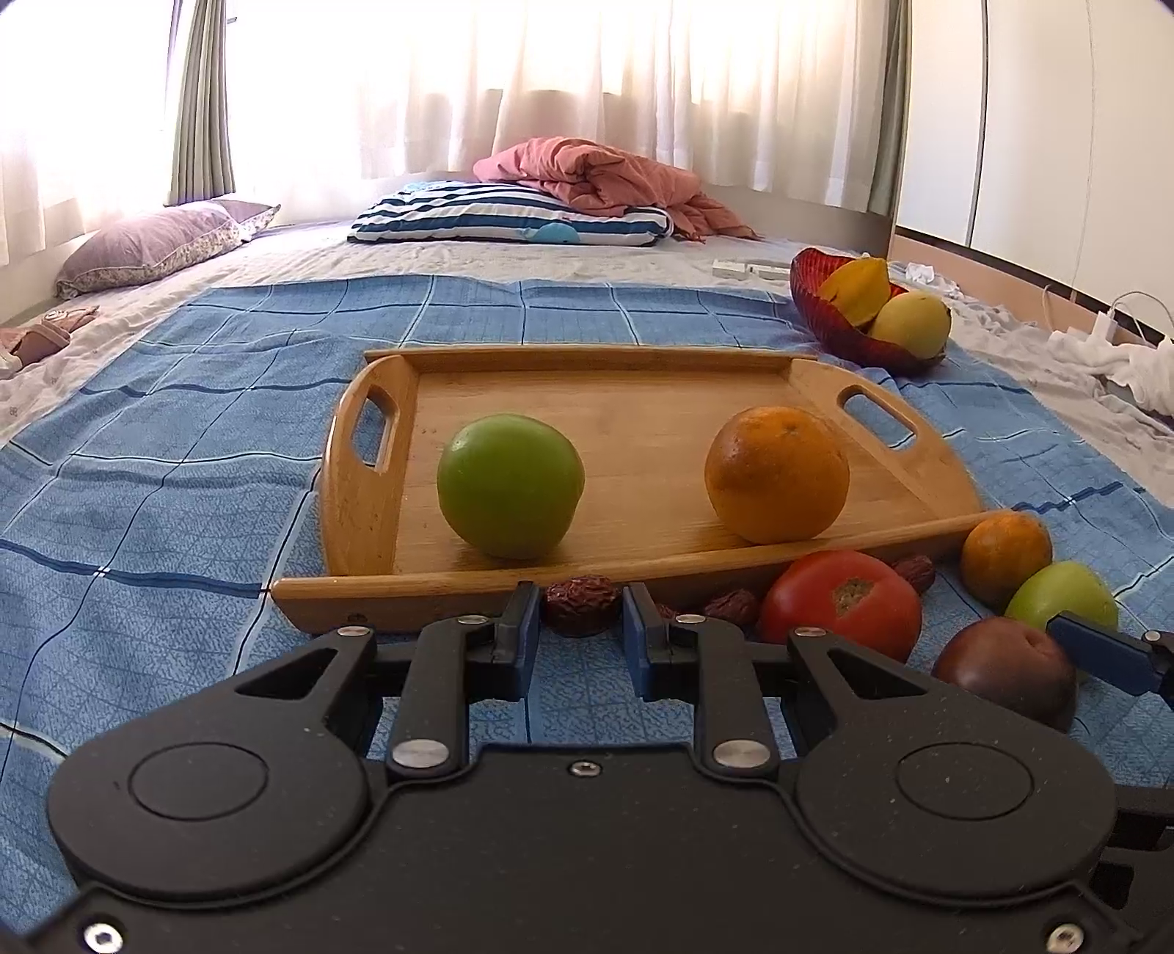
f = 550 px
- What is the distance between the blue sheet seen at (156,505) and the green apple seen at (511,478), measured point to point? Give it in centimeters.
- Looks like 21.4 cm.
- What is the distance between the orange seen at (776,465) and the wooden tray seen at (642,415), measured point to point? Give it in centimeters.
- Looks like 14.8 cm.
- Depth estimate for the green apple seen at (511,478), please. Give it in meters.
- 0.199 m or so.
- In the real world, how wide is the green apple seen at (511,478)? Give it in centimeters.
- 5.6 cm, roughly.
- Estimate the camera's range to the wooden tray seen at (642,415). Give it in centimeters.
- The wooden tray seen at (642,415) sits about 35.8 cm away.
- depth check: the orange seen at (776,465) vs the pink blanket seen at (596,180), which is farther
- Farther: the pink blanket
